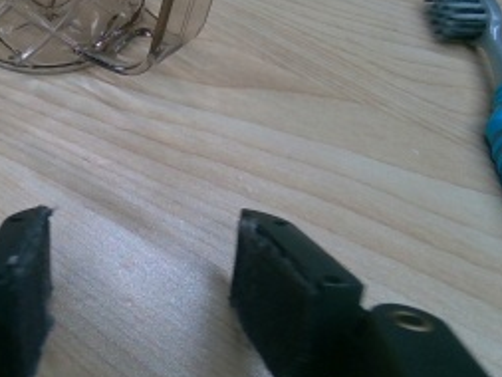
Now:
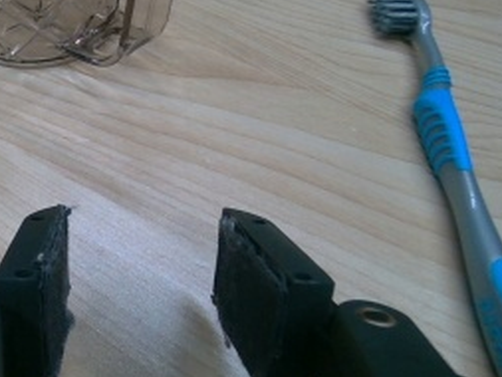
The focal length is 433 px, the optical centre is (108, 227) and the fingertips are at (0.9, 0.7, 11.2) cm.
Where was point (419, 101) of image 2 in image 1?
[494, 120]
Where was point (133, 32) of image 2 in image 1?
[168, 38]
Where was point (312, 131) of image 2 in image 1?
[368, 154]
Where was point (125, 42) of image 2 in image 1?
[158, 49]
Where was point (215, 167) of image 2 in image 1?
[257, 197]
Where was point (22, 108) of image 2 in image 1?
[34, 121]
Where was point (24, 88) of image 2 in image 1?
[37, 97]
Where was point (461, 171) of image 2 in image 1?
out of view
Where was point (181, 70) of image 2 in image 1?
[215, 78]
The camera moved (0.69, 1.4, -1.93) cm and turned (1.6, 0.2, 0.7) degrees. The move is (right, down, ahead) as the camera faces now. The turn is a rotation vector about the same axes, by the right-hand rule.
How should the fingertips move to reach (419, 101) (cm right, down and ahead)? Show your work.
Match in image 1: (494, 120)
Lens distortion: small
Without the rotation = (494, 120) rotated by (-1.6, -0.2, -0.7) degrees = (488, 128)
Disparity in x = 488 − 419 = 69 px
Pixels from centre = 488 − 108 = 380 px
Depth = (focal length × move right − pixels from centre × move ahead) ÷ disparity = (433 × 0.69 − 380 × (-1.93)) ÷ 69 = (298.77 − (-733.4)) ÷ 69 = 1032.17 ÷ 69 = 15.0 cm
Right of the camera = (x − centre x) × depth ÷ focal length = (419 − 108) × 15.0 ÷ 433 = 10.8 cm
Down from the camera = (y − centre y) × depth ÷ focal length = (101 − 227) × 15.0 ÷ 433 = -4.4 cm
From the fingertips = (right, down, depth) − fingertips = (10.8, -4.4, 15.0) − (0.9, 0.7, 11.2) = (9.9, -5.1, 3.8) cm
If I closed now, would that point be between the fingertips? no
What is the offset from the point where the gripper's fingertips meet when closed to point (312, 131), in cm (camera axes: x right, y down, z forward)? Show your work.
Match in image 1: (368, 154)
Lens distortion: small
Without the rotation = (368, 154) rotated by (-1.6, -0.2, -0.7) degrees = (364, 163)
Disparity in x = 364 − 312 = 52 px
Pixels from centre = 364 − 108 = 256 px
Depth = (focal length × move right − pixels from centre × move ahead) ÷ disparity = (433 × 0.69 − 256 × (-1.93)) ÷ 52 = (298.77 − (-494.08)) ÷ 52 = 792.85 ÷ 52 = 15.2 cm
Right of the camera = (x − centre x) × depth ÷ focal length = (312 − 108) × 15.2 ÷ 433 = 7.2 cm
Down from the camera = (y − centre y) × depth ÷ focal length = (131 − 227) × 15.2 ÷ 433 = -3.4 cm
From the fingertips = (right, down, depth) − fingertips = (7.2, -3.4, 15.2) − (0.9, 0.7, 11.2) = (6.3, -4.1, 4.0) cm
If I closed now, would that point be between the fingertips? no
